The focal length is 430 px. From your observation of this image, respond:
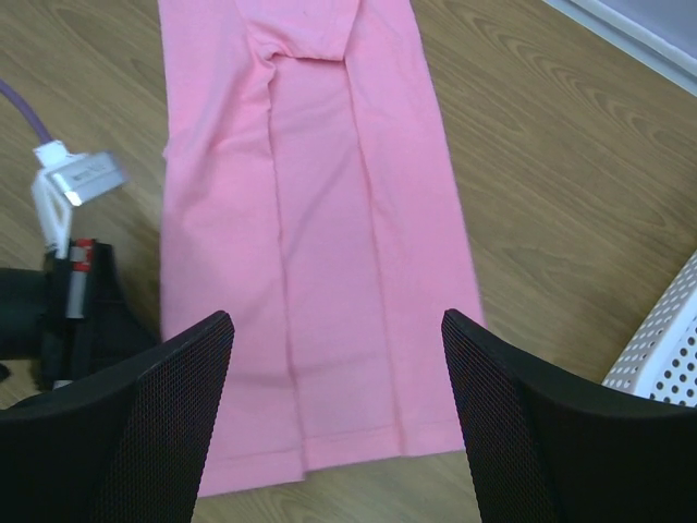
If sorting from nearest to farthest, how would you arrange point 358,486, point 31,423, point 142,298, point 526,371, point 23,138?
1. point 31,423
2. point 526,371
3. point 358,486
4. point 142,298
5. point 23,138

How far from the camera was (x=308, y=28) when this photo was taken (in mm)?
404

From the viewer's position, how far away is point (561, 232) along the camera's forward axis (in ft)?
1.228

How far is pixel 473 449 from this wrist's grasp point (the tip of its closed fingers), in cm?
5.9

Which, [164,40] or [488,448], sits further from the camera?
[164,40]

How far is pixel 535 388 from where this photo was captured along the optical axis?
0.080m

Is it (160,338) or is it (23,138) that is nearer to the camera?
(160,338)

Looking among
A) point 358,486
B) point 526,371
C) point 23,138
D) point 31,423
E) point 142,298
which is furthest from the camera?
point 23,138

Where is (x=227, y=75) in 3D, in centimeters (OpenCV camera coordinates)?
(-11.2, -17.2, 38.9)

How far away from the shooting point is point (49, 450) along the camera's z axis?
0.203 feet

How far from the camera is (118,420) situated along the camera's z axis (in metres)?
0.079

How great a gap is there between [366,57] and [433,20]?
0.266 feet

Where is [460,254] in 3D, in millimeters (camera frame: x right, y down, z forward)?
(93, -9, 367)

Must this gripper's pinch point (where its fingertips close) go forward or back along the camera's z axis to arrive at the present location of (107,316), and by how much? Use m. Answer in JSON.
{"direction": "forward", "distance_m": 0.135}

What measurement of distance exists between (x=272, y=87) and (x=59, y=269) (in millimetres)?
237

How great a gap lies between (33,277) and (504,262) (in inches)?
13.57

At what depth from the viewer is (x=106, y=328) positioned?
11.14 inches

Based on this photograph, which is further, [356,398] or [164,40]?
[164,40]

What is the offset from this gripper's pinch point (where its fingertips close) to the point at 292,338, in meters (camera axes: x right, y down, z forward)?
(-0.042, 0.040, 0.200)

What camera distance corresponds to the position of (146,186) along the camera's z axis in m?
0.374

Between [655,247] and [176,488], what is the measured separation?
16.37 inches

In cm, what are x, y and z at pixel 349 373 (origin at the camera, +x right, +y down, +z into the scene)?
(-0.1, 8.6, 34.4)

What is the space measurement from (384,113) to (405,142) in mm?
34

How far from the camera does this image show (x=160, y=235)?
364 mm

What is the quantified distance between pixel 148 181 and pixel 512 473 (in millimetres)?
375

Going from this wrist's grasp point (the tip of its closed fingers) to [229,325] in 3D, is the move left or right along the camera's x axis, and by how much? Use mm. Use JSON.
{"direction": "left", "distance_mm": 37}

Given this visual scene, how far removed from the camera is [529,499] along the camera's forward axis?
0.079 metres
